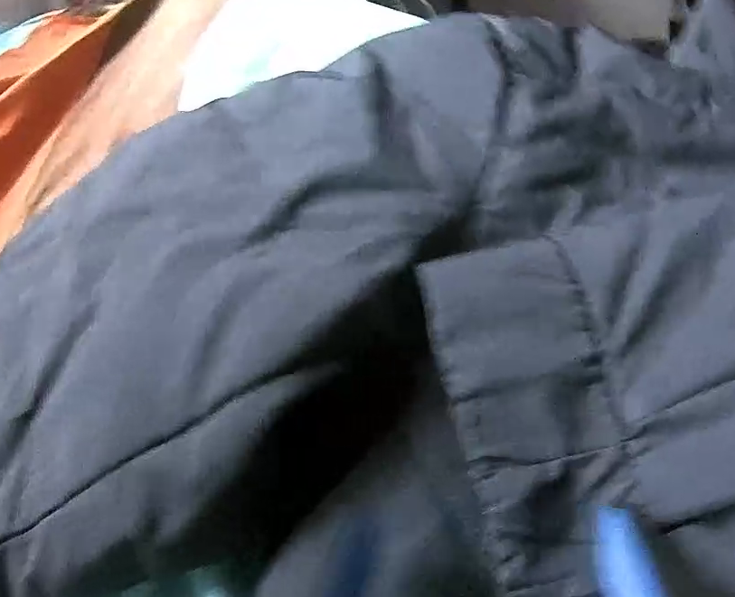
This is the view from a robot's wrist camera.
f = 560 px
Measured in 3D, the distance from the spot at (x=591, y=10) to the spot at (x=569, y=499) is 66 in.
Measured in 3D, the distance from the spot at (x=69, y=52) to the spot at (x=581, y=10) is 59 in.
Measured from the camera, the farther of the spot at (x=591, y=10) and the spot at (x=69, y=52) is the spot at (x=591, y=10).
The distance from the camera to the spot at (x=569, y=499) is 4 in.
